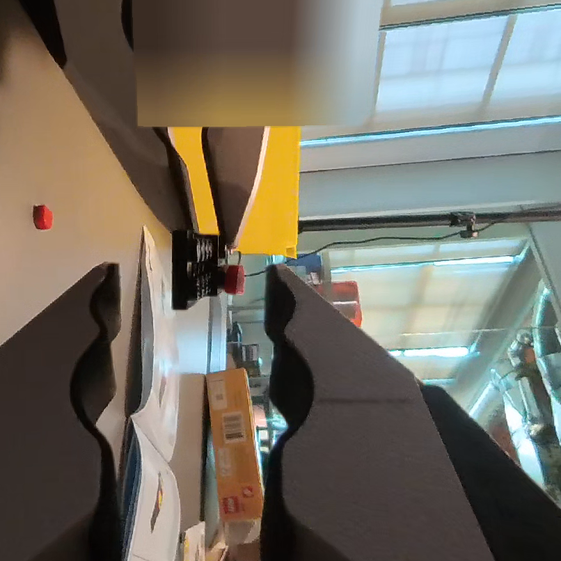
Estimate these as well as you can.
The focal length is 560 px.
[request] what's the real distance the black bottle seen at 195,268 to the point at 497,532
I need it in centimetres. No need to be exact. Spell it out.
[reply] Eight centimetres.
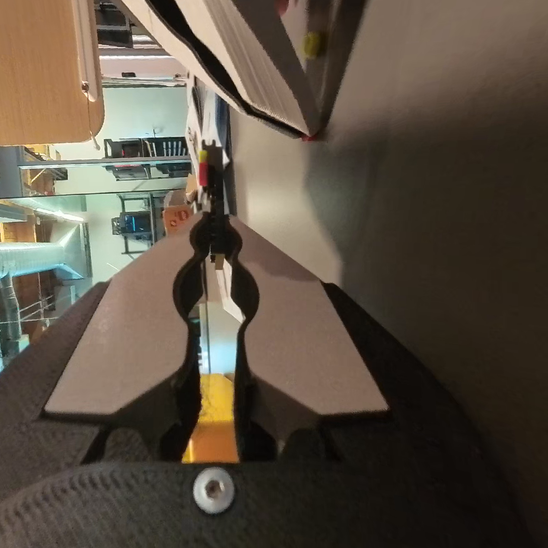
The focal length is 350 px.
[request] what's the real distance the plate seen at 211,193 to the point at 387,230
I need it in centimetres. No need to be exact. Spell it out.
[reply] Seven centimetres.
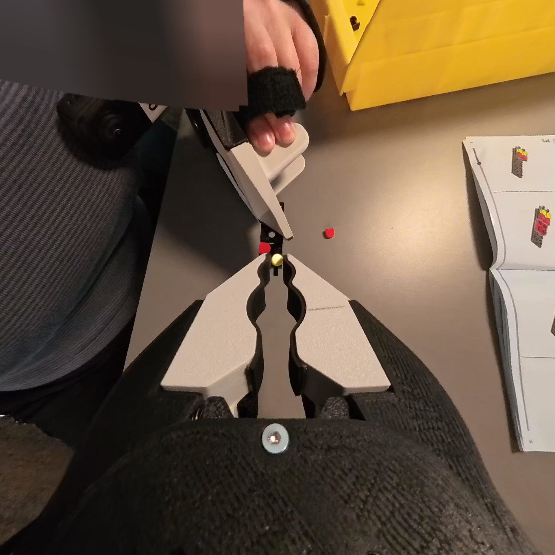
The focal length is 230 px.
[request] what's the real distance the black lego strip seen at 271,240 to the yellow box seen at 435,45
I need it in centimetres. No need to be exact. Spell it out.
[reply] Twenty centimetres.
